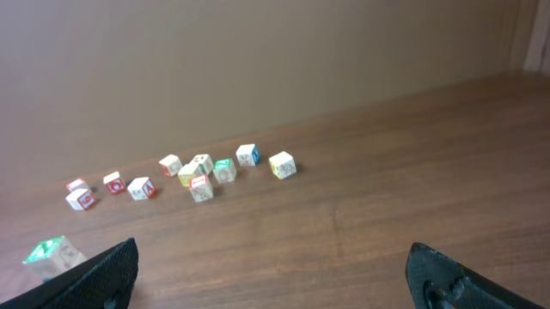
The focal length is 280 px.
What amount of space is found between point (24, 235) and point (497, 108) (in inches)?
34.21

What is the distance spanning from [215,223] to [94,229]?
0.227 metres

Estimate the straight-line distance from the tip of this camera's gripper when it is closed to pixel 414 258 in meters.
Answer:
0.047

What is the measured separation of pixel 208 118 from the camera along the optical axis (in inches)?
24.45

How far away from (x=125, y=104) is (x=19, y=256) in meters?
0.323

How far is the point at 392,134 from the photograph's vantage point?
19.34 inches

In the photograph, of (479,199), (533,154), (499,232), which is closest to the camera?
(499,232)

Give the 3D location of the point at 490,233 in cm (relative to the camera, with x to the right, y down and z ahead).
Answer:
(22.4, 8.2, 28.3)

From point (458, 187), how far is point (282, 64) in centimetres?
38.1

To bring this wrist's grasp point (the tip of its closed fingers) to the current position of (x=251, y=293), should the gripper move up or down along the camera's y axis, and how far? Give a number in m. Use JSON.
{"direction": "down", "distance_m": 0.111}

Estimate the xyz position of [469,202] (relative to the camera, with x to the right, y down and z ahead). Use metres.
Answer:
(0.230, 0.058, 0.322)

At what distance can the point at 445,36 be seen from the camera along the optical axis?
556 mm

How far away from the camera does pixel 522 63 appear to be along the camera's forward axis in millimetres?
590

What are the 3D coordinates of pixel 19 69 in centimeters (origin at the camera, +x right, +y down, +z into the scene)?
(-50.1, -16.8, 54.7)

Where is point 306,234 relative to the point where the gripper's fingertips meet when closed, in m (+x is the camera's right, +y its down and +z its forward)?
(0.042, 0.064, 0.246)

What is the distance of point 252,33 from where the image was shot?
536mm

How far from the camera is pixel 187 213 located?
0.438 meters

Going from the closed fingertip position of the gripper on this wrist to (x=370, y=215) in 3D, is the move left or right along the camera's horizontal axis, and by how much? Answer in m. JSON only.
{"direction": "right", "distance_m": 0.121}

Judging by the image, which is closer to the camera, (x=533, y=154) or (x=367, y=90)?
(x=533, y=154)

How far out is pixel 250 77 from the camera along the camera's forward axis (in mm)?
579

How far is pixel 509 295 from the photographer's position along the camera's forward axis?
2.40 inches

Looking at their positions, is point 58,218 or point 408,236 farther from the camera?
point 58,218

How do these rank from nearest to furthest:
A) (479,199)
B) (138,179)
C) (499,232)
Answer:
(499,232) → (479,199) → (138,179)

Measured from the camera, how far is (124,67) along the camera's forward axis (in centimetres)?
55.5

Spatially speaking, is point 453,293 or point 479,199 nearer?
point 453,293

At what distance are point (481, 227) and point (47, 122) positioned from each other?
0.794 metres

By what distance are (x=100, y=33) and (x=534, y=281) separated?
0.704 m
